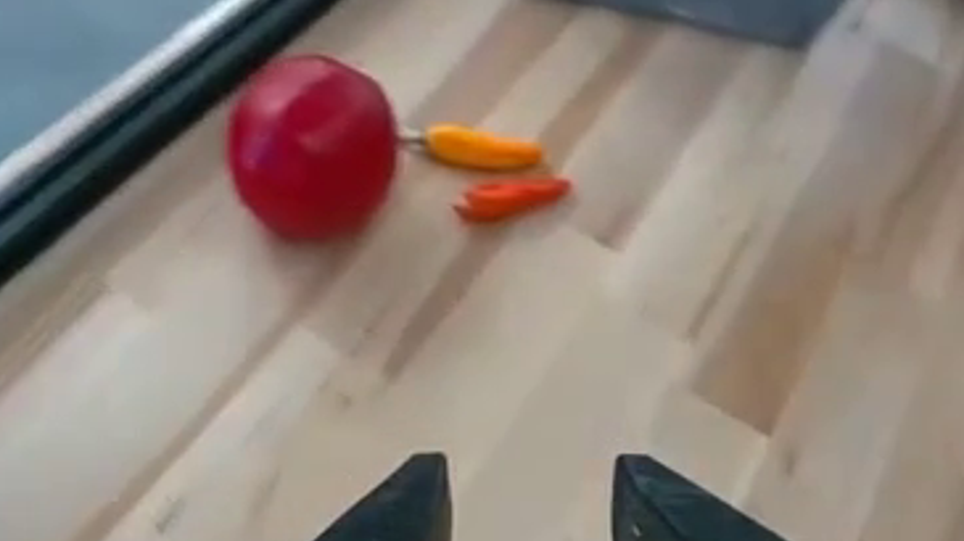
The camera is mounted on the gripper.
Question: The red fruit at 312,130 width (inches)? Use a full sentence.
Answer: Measured across, the red fruit at 312,130 comes to 2.5 inches.

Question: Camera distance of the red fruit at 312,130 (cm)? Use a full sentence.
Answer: From the viewpoint of this photo, the red fruit at 312,130 is 31.0 centimeters away.

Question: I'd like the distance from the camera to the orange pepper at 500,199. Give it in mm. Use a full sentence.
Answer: Looking through the camera, the orange pepper at 500,199 is about 365 millimeters away.

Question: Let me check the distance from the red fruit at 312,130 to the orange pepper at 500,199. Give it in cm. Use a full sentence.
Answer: distance from the red fruit at 312,130 to the orange pepper at 500,199 is roughly 9.1 centimeters

